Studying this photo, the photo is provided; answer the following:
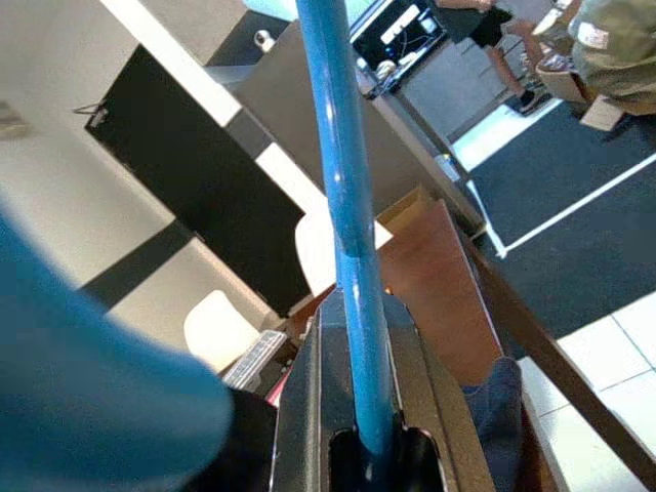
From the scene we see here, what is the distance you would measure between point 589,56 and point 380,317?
5.571 feet

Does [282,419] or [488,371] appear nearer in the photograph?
[282,419]

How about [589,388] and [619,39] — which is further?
[619,39]

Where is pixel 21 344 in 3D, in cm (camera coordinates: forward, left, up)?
(8.9, 6.5, -2.2)

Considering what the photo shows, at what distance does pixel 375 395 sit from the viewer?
65 mm

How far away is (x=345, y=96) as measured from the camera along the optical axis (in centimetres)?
6.0

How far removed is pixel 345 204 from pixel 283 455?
3.9 centimetres

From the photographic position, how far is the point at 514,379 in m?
0.248

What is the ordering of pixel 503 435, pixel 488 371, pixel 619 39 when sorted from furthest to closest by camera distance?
1. pixel 619 39
2. pixel 488 371
3. pixel 503 435

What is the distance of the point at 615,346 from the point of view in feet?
3.355

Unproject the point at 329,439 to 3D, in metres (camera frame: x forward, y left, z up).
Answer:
(0.062, 0.000, -0.029)

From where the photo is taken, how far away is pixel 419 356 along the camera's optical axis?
0.252 feet

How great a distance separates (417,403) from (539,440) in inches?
8.11

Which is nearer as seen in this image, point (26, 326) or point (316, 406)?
point (316, 406)

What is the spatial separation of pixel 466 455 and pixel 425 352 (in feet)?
0.064

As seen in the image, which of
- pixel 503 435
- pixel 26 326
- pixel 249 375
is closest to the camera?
pixel 26 326

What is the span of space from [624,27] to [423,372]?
5.265 ft

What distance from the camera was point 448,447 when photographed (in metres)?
0.063

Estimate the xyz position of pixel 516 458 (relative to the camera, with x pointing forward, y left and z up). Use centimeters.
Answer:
(21.0, -9.5, -11.0)

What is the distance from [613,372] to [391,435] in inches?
45.83

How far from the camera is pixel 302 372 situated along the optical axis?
2.90 inches

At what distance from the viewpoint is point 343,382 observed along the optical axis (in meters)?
0.070

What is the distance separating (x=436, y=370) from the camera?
7.5cm
